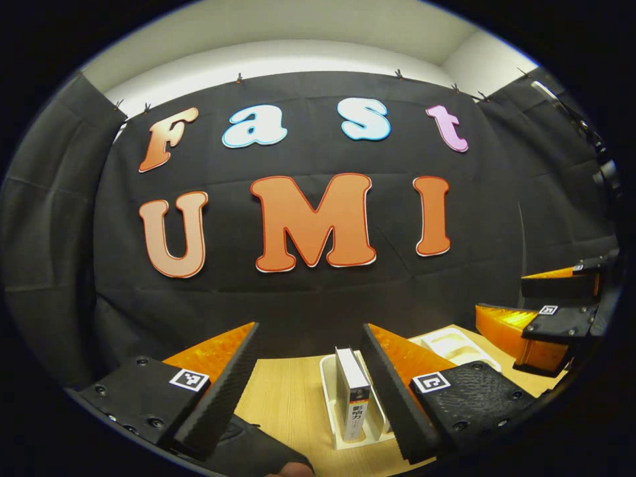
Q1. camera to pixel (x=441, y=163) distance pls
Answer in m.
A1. Estimated at 0.530 metres.

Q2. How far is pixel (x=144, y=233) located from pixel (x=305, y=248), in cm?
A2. My estimate is 49.0 centimetres.

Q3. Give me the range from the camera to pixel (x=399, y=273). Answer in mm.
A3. That's 530 millimetres.

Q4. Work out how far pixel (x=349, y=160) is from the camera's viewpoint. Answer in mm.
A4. Approximately 507 millimetres.

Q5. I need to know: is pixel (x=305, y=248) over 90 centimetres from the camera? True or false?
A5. false

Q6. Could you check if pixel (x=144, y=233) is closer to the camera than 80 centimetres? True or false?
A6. true

